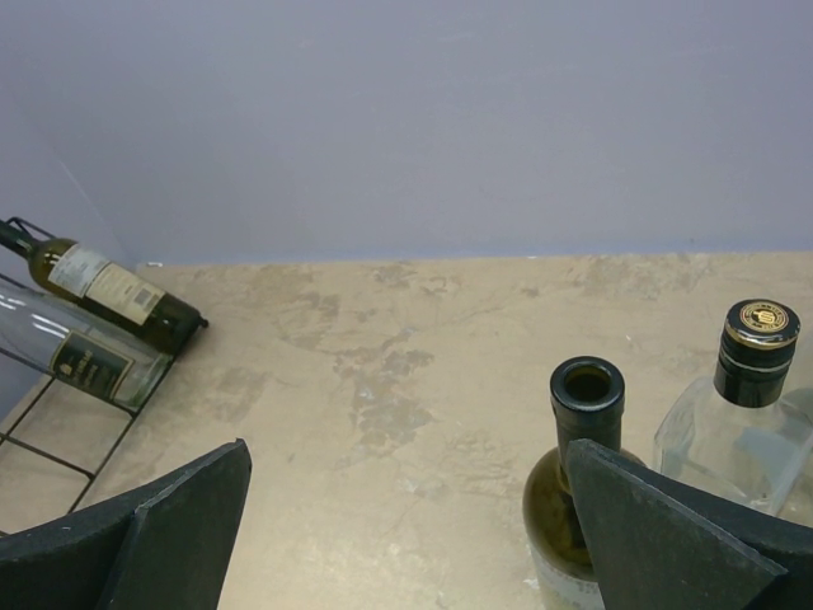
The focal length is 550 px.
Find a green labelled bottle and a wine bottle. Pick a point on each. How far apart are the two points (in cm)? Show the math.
Green labelled bottle: at (587, 380), depth: about 23.1 cm
Wine bottle: at (71, 270), depth: about 68.7 cm
Difference in the image plane: about 51.1 cm
Depth difference = 68.7 - 23.1 = 45.6 cm
Total distance = sqrt(difference in the image plane^2 + depth difference^2) = sqrt(51.1^2 + 45.6^2) = 68.5 cm
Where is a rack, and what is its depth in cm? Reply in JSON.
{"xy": [4, 435], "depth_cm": 72.3}
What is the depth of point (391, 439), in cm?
58.3
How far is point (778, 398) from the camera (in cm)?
26.3
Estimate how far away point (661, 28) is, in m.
0.524
